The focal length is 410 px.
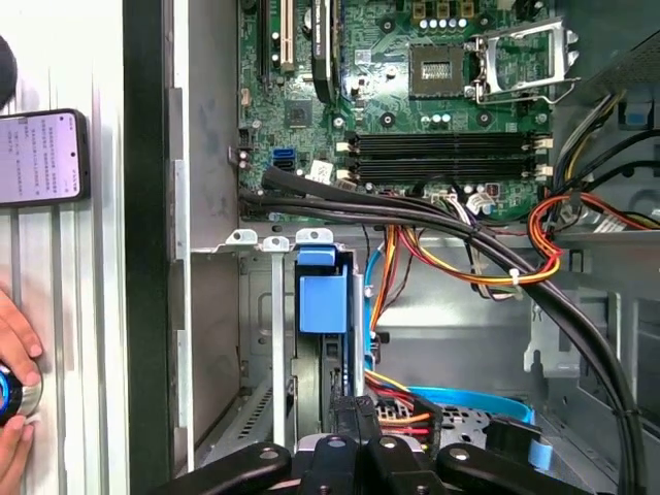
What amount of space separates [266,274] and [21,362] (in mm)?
225

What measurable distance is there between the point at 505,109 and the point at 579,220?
0.101 metres

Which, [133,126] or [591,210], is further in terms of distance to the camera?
[591,210]

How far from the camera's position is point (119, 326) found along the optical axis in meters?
0.361

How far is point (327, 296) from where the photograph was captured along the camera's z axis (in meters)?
0.187

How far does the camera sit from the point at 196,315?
9.83 inches

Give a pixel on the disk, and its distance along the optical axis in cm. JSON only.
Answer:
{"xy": [318, 299], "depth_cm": 18.8}

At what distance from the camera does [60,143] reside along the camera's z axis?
13.65 inches

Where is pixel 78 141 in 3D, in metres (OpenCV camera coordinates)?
(-0.215, -0.094, 0.346)

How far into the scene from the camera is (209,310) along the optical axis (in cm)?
27.4

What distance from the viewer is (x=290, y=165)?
0.322 m

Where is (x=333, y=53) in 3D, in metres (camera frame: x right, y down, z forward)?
(0.002, -0.126, 0.257)

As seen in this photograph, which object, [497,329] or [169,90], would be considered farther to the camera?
[497,329]

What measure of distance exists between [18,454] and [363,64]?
1.434ft

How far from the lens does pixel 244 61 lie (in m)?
0.330

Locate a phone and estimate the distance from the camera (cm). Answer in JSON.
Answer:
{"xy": [41, 155], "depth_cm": 34.9}

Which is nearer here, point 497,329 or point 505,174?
point 505,174

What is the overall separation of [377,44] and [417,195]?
12.8 centimetres

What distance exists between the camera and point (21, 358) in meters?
0.347
